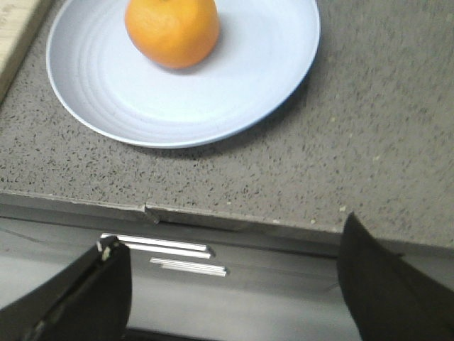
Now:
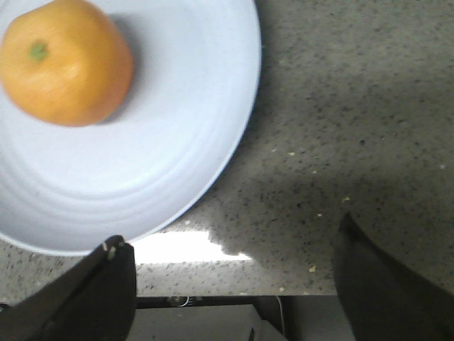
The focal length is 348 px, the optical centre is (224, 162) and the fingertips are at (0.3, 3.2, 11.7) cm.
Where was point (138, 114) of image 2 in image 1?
[211, 73]
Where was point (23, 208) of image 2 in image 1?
[100, 118]
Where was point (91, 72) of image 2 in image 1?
[198, 17]
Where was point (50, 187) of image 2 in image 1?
[127, 111]
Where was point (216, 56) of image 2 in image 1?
[280, 44]
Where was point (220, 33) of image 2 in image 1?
[287, 30]
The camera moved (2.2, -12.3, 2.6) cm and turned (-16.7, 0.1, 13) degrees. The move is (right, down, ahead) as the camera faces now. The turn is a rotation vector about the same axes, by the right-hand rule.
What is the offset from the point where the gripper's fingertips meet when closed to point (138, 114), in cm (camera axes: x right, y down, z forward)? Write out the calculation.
Same point in image 1: (211, 73)
Lens distortion: small
With the camera's turn undone = (211, 73) rotated by (16.7, -0.1, -13) degrees = (174, -40)
Disparity in y = -40 − 114 = -154 px
Pixels from centre = -40 − 162 = -202 px
Depth = (focal length × move down − pixels from centre × move ahead) ÷ disparity = (348 × (-12.3) − (-202) × 2.6) ÷ (-154) = (-4280.4 − (-525.2)) ÷ (-154) = -3755.2 ÷ (-154) = 24.4 cm
Right of the camera = (x − centre x) × depth ÷ focal length = (138 − 224) × 24.4 ÷ 348 = -6.0 cm
Down from the camera = (y − centre y) × depth ÷ focal length = (114 − 162) × 24.4 ÷ 348 = -3.4 cm
From the fingertips = (right, down, depth) − fingertips = (-6.0, -3.4, 24.4) − (0.3, 3.2, 11.7) = (-6.3, -6.6, 12.7) cm
Between the fingers? no
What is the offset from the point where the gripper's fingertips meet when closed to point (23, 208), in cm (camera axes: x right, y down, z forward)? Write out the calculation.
Same point in image 1: (100, 118)
Lens distortion: small
With the camera's turn undone = (100, 118) rotated by (16.7, -0.1, -13) degrees = (71, 41)
Disparity in y = 41 − 208 = -167 px
Pixels from centre = 41 − 162 = -121 px
Depth = (focal length × move down − pixels from centre × move ahead) ÷ disparity = (348 × (-12.3) − (-121) × 2.6) ÷ (-167) = (-4280.4 − (-314.6)) ÷ (-167) = -3965.8 ÷ (-167) = 23.7 cm
Right of the camera = (x − centre x) × depth ÷ focal length = (23 − 224) × 23.7 ÷ 348 = -13.7 cm
Down from the camera = (y − centre y) × depth ÷ focal length = (208 − 162) × 23.7 ÷ 348 = 3.1 cm
From the fingertips = (right, down, depth) − fingertips = (-13.7, 3.1, 23.7) − (0.3, 3.2, 11.7) = (-14.0, -0.1, 12.0) cm
Between the fingers? no
